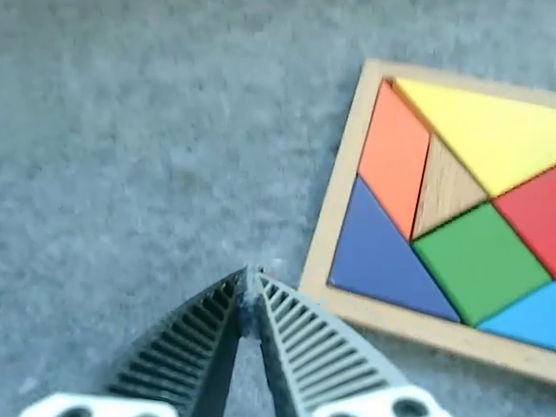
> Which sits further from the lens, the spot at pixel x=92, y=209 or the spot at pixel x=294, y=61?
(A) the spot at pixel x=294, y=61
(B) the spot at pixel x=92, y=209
(A)
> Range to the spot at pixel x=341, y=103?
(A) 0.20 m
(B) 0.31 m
(A)
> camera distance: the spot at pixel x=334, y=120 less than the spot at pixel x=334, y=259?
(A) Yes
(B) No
(B)
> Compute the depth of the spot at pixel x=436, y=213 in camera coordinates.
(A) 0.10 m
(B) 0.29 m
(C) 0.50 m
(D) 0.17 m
(D)
